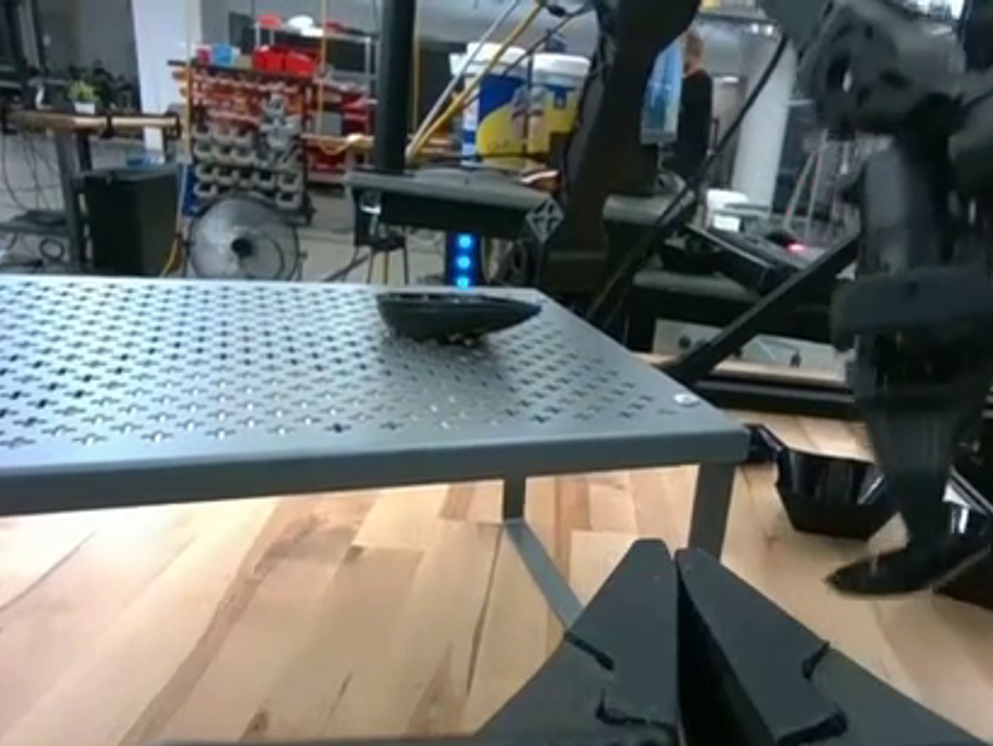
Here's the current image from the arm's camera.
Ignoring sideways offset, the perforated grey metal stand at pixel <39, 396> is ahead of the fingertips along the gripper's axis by five inches.
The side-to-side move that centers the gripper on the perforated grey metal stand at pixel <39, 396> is seven inches left.
